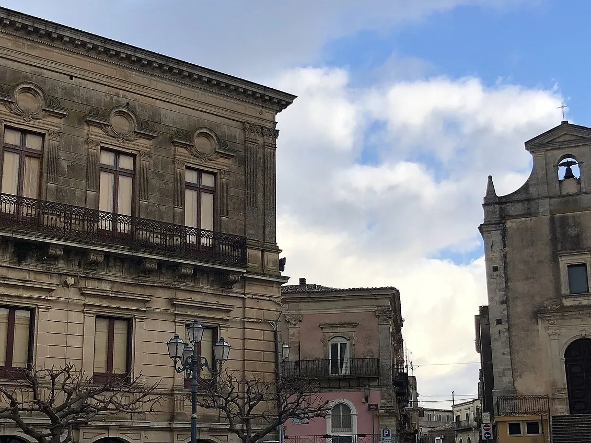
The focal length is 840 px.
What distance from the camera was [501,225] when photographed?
4309 cm

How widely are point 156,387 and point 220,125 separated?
9.39 meters

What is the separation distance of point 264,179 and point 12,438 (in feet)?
40.1

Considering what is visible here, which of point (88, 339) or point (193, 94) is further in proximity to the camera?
point (193, 94)

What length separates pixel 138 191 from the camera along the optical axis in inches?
1050

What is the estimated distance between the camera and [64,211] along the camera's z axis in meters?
24.5

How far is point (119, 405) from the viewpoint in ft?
75.1

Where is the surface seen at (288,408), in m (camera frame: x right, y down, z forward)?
(-0.22, 5.92, 26.43)

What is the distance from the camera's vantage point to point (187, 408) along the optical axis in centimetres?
2551

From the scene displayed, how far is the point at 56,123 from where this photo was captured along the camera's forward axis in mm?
25584

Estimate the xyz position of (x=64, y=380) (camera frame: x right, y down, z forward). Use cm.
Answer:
(-621, 426, 2237)

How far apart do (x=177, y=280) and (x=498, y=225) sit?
21866 mm

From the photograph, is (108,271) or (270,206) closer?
(108,271)

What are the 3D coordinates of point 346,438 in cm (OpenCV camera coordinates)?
(294, 1245, 4783)

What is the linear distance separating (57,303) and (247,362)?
673 centimetres

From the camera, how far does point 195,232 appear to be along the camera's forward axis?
27.1 meters

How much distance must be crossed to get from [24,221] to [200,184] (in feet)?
21.5

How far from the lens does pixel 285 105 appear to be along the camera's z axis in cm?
3076

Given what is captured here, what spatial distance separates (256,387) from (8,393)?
8.26 metres

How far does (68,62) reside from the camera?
2615 cm
